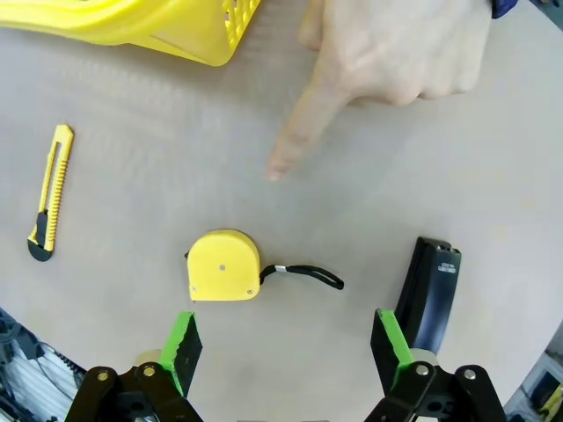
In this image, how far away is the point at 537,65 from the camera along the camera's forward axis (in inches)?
8.79

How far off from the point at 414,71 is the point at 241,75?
0.490 feet

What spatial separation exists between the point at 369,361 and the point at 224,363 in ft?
0.469

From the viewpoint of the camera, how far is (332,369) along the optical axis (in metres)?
0.288

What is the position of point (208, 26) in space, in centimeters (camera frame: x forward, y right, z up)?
(13.6, -3.6, 9.5)

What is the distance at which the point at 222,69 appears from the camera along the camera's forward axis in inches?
9.40

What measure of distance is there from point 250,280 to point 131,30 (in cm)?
20.7

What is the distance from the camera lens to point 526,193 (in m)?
0.250

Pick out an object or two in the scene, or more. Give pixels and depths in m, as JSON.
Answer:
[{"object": "yellow tape measure", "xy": [223, 265], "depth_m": 0.248}]

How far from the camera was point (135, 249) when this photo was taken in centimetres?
27.0

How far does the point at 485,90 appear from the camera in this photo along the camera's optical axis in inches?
9.19

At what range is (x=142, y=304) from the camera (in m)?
0.281

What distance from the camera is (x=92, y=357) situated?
0.298m

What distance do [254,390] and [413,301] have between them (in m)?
0.182

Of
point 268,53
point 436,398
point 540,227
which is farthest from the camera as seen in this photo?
point 540,227

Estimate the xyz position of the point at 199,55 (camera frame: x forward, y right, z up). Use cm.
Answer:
(18.7, -5.4, 10.8)

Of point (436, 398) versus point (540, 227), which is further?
point (540, 227)

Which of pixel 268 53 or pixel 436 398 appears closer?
pixel 436 398
